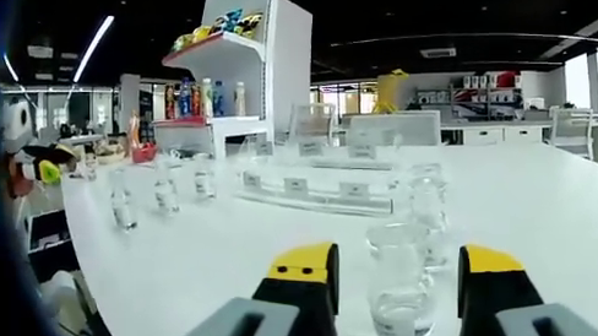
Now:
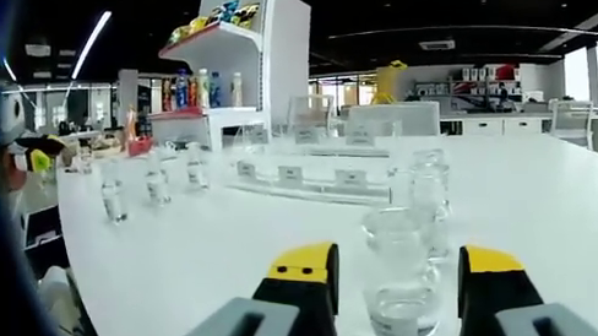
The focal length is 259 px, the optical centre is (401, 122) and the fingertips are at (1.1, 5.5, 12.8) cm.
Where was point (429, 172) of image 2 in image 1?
[427, 188]
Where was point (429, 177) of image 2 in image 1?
[427, 193]
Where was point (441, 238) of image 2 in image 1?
[437, 248]
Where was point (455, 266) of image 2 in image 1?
[454, 268]
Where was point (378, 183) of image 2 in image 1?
[379, 194]
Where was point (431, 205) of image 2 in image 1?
[429, 217]
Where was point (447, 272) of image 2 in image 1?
[443, 278]
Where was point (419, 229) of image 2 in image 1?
[415, 242]
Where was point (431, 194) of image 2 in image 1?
[429, 207]
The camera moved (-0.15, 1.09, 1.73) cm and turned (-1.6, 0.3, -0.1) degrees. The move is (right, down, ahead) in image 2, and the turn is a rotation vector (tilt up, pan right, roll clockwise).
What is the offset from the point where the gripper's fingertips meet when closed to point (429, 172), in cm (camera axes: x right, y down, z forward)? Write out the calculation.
Match in image 1: (427, 188)
Lens distortion: small
Without the rotation = (427, 188) rotated by (1.6, -0.3, 0.1) degrees = (425, 180)
Disparity in y = 180 - 172 = 8 px, too small to triangulate
Depth by eye ≈ 22.9 cm
Right of the camera = (x - centre x) × depth / focal length = (429 - 401) × 22.9 / 259 = 2.5 cm
Down from the camera = (y - centre y) × depth / focal length = (172 - 122) × 22.9 / 259 = 4.4 cm
From the fingertips = (right, down, depth) - fingertips = (2.5, 4.4, 22.9) - (1.1, 5.5, 12.8) = (1.4, -1.1, 10.1) cm
Would closing now pinch that exact spot? no
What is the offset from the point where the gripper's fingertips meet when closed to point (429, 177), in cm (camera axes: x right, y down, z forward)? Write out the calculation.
Match in image 1: (427, 193)
Lens distortion: small
Without the rotation = (427, 193) rotated by (1.6, -0.3, 0.1) degrees = (425, 185)
Disparity in y = 185 - 177 = 8 px, too small to triangulate
Depth by eye ≈ 22.8 cm
Right of the camera = (x - centre x) × depth / focal length = (429 - 401) × 22.8 / 259 = 2.5 cm
Down from the camera = (y - centre y) × depth / focal length = (177 - 122) × 22.8 / 259 = 4.8 cm
From the fingertips = (right, down, depth) - fingertips = (2.5, 4.8, 22.8) - (1.1, 5.5, 12.8) = (1.4, -0.7, 10.0) cm
Would closing now pinch that exact spot? no
